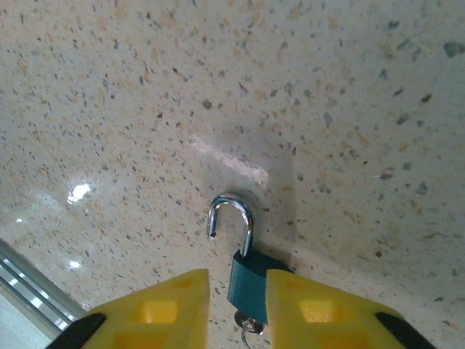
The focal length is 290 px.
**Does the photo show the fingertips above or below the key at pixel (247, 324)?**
In the photo, the fingertips are above the key at pixel (247, 324).

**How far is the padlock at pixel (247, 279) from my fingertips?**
19 millimetres.

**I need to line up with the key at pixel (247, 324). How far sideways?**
5 millimetres right, approximately.

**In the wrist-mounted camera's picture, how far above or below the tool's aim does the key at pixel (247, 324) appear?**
Offset is 45 millimetres down.

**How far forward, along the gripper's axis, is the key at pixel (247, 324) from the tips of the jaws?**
I'd say 18 millimetres.

